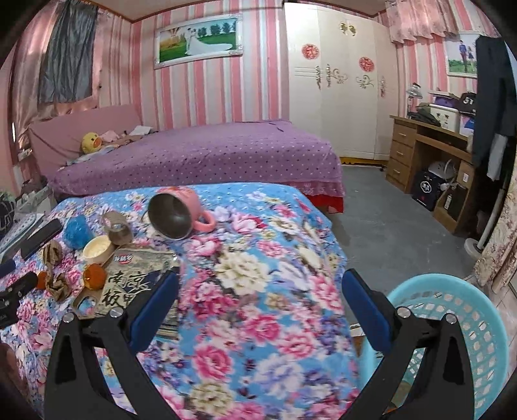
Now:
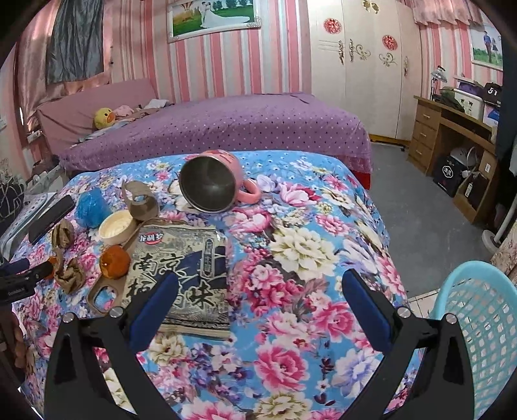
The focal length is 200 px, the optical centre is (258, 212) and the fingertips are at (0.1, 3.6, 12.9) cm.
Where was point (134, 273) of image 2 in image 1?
[108, 285]
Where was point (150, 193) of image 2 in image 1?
[126, 222]
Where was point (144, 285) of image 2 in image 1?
[115, 294]
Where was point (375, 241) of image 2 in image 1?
[313, 262]
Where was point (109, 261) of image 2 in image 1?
[90, 276]
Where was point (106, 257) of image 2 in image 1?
[88, 273]
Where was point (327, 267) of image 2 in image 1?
[260, 285]
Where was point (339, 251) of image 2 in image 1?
[273, 271]
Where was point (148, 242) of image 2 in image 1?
[121, 262]
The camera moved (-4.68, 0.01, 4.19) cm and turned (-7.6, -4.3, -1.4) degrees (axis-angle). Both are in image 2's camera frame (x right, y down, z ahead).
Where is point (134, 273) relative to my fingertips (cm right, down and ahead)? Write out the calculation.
Same point in image 1: (108, 285)
Lens distortion: too large to triangulate
Estimated depth ≈ 15.0 cm
Right of the camera ≈ -11.4 cm
Down from the camera ≈ 5.6 cm
Offset = (right, down, depth) - fingertips = (-11.4, 5.6, 15.0) - (0.1, 3.6, 12.9) = (-11.5, 2.0, 2.1) cm
Between the fingers? no
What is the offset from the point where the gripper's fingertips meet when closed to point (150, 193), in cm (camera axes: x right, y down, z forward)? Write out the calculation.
Same point in image 1: (126, 222)
Lens distortion: too large to triangulate
Estimated depth ≈ 24.5 cm
Right of the camera ≈ -14.9 cm
Down from the camera ≈ -2.7 cm
Offset = (right, down, depth) - fingertips = (-14.9, -2.7, 24.5) - (0.1, 3.6, 12.9) = (-15.0, -6.3, 11.6) cm
Between the fingers? no
